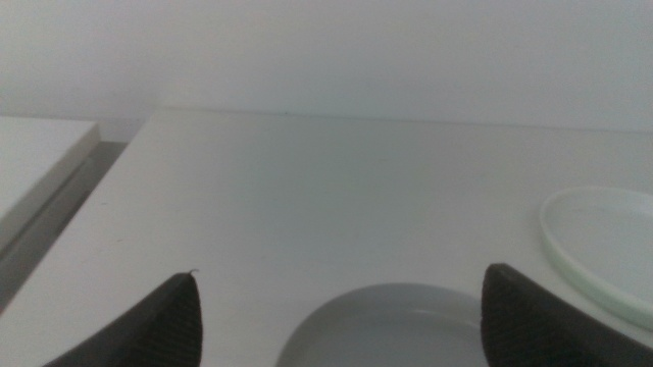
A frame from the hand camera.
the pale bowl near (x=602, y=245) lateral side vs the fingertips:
Right.
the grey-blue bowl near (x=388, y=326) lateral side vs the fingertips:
Right.
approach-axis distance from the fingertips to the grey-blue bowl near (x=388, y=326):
166 mm.
